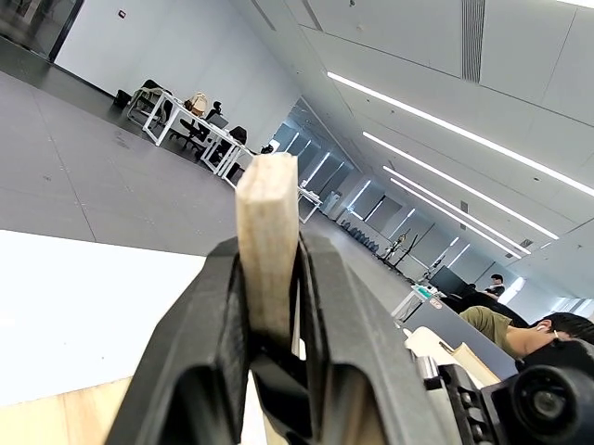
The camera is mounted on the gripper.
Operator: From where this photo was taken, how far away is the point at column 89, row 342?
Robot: around 31.4 cm
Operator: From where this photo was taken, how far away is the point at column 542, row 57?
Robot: around 183.0 cm
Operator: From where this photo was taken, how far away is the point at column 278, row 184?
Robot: around 6.9 cm
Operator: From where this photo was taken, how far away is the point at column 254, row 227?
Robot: around 6.8 cm
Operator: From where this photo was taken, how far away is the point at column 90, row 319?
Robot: around 33.8 cm
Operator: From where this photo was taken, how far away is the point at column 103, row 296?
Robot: around 37.7 cm
